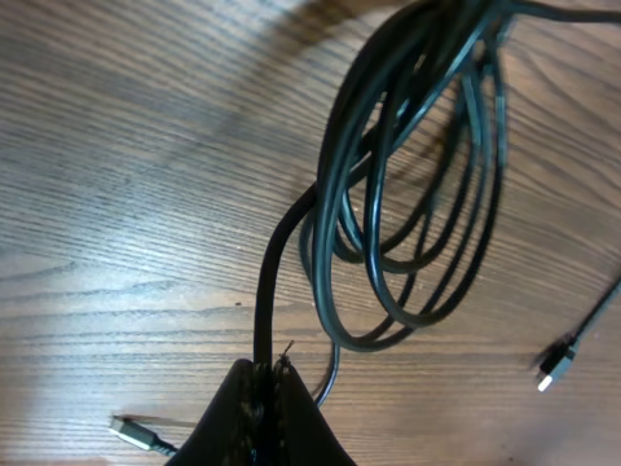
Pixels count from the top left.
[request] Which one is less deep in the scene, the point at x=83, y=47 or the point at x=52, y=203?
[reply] point at x=83, y=47
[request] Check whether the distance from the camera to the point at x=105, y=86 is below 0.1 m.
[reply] no
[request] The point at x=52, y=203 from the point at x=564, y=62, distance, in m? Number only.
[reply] 0.243
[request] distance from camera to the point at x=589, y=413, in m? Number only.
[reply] 0.445
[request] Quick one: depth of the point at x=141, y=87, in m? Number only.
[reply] 0.157
